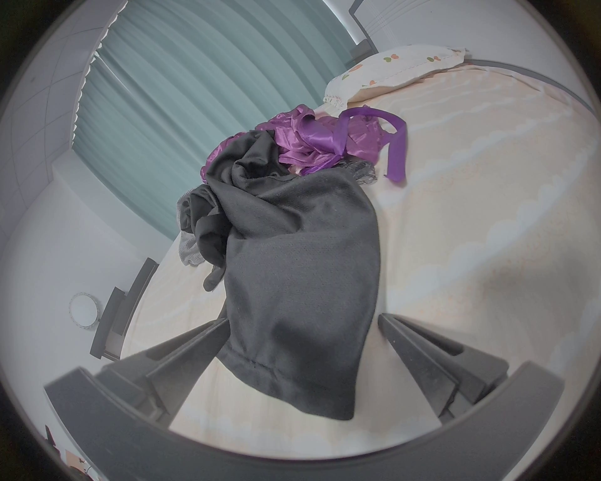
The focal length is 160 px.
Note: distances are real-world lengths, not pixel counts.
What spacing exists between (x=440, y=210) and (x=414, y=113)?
20.6 cm

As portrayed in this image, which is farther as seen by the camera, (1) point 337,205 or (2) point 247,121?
(2) point 247,121

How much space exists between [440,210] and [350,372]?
0.11 meters

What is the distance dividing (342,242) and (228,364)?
139 mm

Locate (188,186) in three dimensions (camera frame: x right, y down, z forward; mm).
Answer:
(-1266, -613, 1566)

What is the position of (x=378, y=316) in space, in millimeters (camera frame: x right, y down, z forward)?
(43, 42, 80)

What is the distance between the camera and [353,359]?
0.07m

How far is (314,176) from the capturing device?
14.3cm

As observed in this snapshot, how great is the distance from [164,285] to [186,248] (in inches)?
14.00

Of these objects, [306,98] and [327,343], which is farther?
[306,98]

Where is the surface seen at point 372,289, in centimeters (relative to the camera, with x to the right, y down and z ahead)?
(4.2, 2.8, 8.7)

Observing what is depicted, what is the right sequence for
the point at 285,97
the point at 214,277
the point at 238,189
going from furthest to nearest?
the point at 285,97 → the point at 214,277 → the point at 238,189

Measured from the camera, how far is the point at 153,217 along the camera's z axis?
1920 mm

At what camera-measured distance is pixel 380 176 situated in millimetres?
144

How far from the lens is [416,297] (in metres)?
0.07

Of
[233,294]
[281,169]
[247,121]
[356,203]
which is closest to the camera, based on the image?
[356,203]

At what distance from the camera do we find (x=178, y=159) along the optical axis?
132.1cm

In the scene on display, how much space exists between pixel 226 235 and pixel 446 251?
21.6cm

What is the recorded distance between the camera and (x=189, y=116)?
102.4 cm

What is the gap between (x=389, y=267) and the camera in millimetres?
92

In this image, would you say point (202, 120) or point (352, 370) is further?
point (202, 120)

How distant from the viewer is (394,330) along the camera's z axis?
64mm

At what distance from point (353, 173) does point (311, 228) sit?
0.08 m
